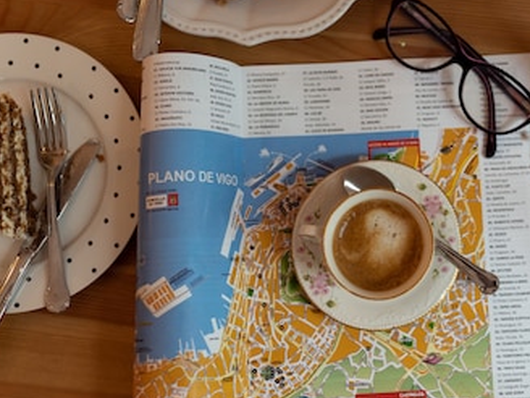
Which spans more at its longest, the fork near column 52, row 170 or the eyeglasses?
The fork is physically larger.
Could you tell me the width of the floral patterned plate near column 344, row 296 (m)?
I'd say 0.119 m.
The length of the small spoon near column 443, row 248 is what (m)?
It's 0.135 m long.
